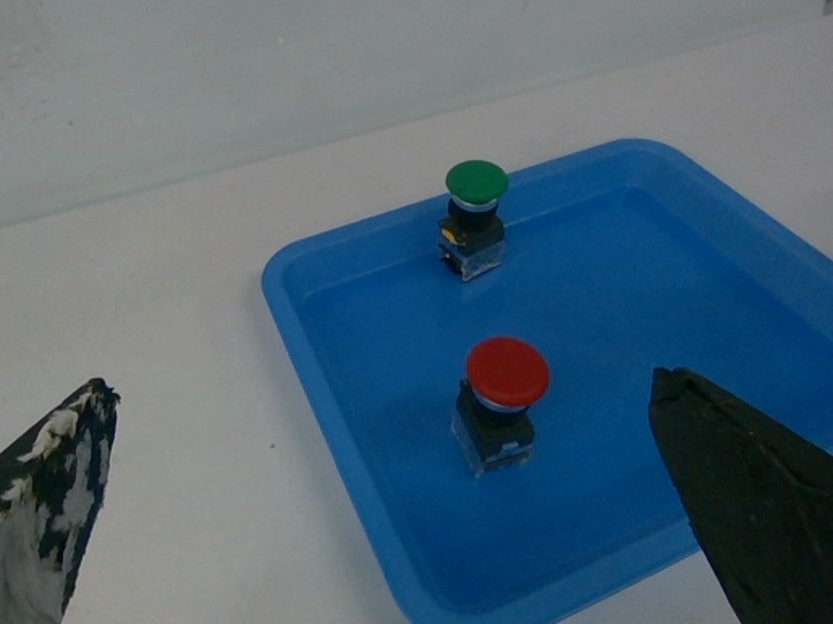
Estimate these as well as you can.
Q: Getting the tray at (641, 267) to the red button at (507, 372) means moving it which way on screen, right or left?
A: Left
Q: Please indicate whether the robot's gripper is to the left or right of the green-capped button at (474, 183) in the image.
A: Left
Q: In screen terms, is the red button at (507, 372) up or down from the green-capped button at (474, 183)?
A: Down
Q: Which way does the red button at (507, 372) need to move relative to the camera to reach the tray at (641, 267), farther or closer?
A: Farther
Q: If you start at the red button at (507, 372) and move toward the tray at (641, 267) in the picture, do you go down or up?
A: Up
